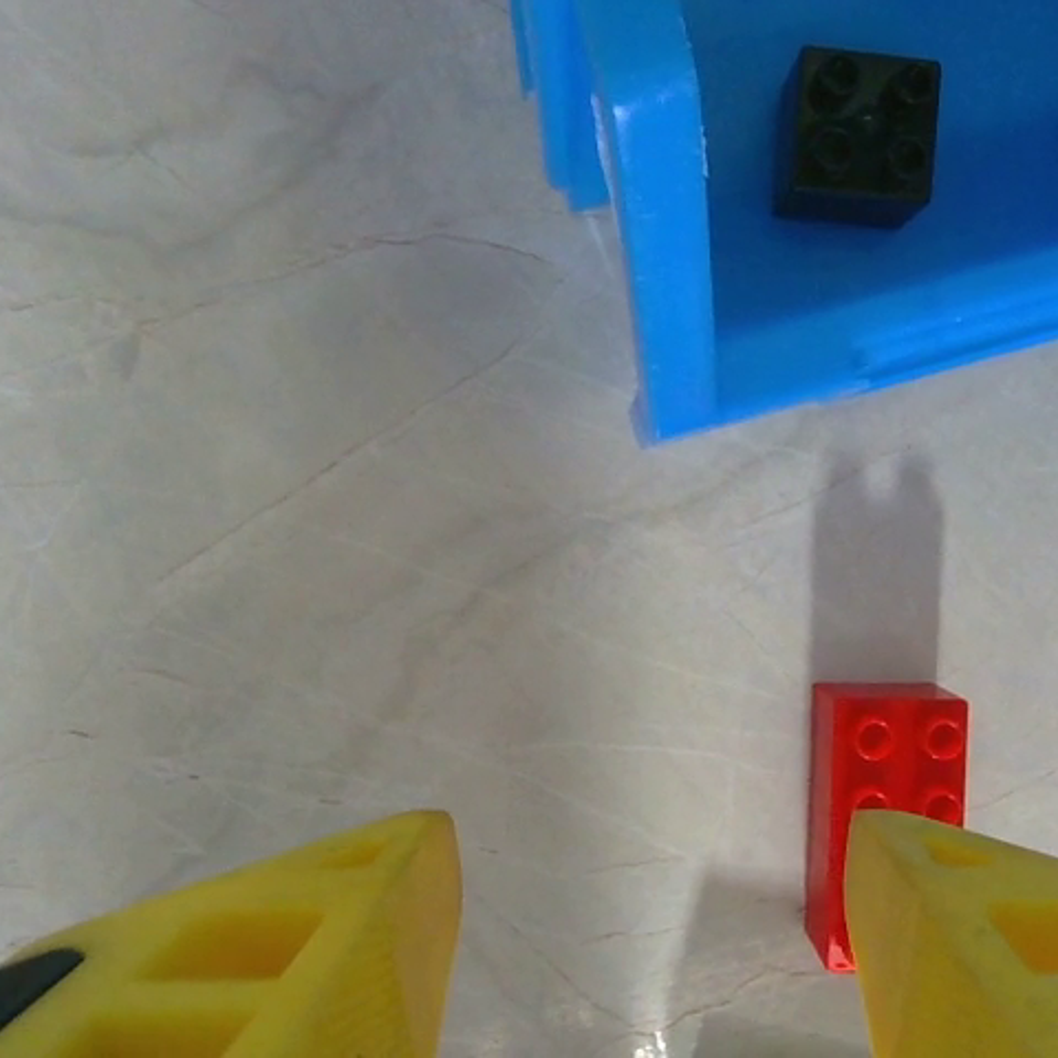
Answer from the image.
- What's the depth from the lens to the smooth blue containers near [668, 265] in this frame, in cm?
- 12.1 centimetres
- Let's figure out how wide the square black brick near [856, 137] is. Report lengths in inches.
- 1.3 inches
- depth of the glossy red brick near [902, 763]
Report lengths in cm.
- 19.3 centimetres
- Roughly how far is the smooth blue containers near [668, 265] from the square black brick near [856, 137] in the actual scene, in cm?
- 9.5 centimetres
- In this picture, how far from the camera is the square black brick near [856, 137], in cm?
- 19.0 centimetres
